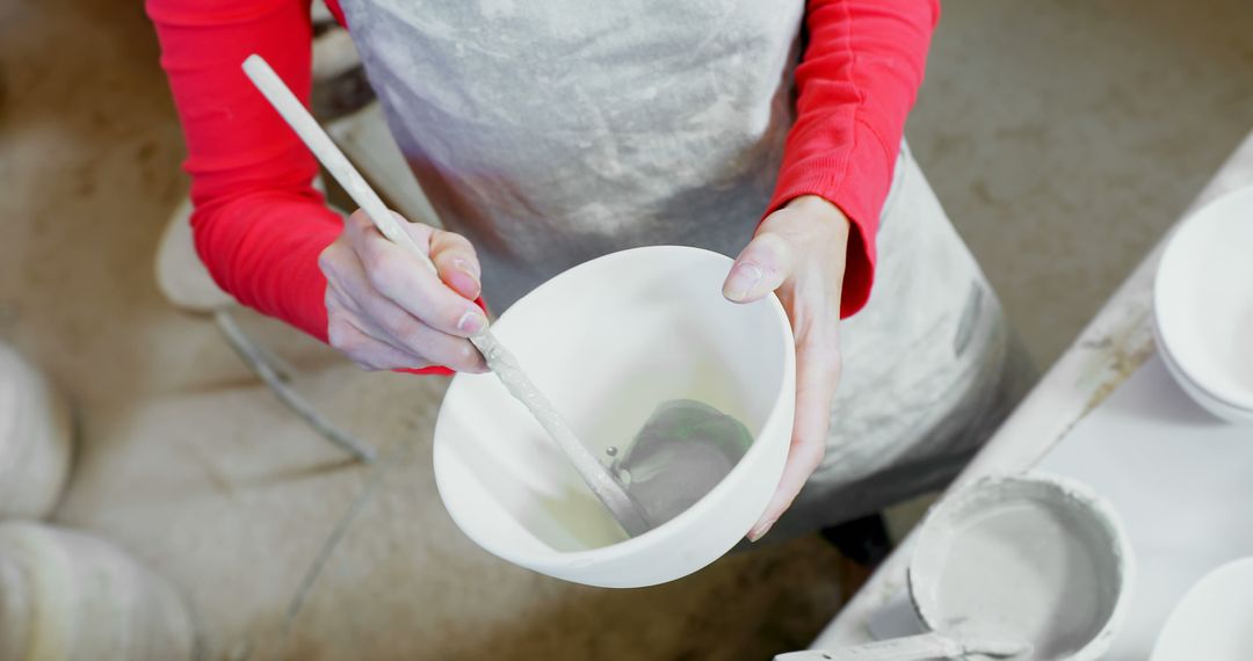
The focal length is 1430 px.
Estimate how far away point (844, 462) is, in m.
1.04
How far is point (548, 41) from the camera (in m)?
0.77
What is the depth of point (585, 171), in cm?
83.9
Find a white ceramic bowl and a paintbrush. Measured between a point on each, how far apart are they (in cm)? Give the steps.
White ceramic bowl: at (606, 404), depth: about 78.3 cm
Paintbrush: at (420, 253), depth: about 69.7 cm
Gap in the image plane: about 11.9 cm
Depth gap = 78.3 - 69.7 = 8.6 cm
Total distance = sqrt(gap in the image plane^2 + depth gap^2) = sqrt(11.9^2 + 8.6^2) = 14.7 cm
